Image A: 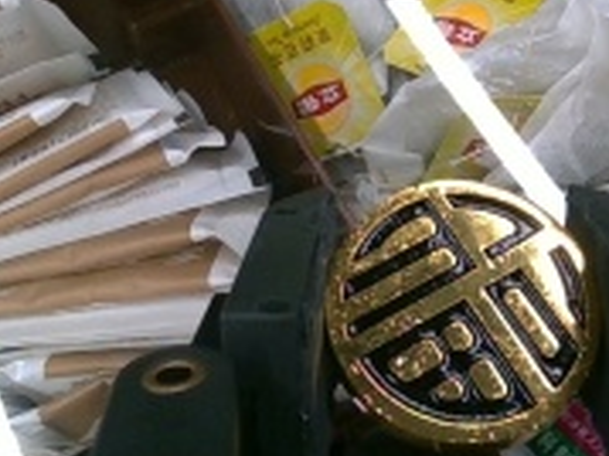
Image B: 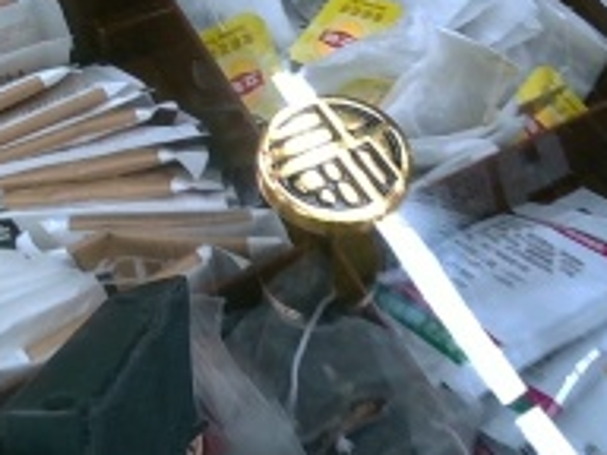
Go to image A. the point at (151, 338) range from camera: 4.8 inches
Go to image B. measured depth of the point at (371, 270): 6.9 inches
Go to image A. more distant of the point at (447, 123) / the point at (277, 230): the point at (447, 123)
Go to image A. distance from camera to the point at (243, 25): 6.8 inches
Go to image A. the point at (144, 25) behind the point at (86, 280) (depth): 2.1 inches
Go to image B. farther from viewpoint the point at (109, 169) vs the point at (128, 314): the point at (109, 169)
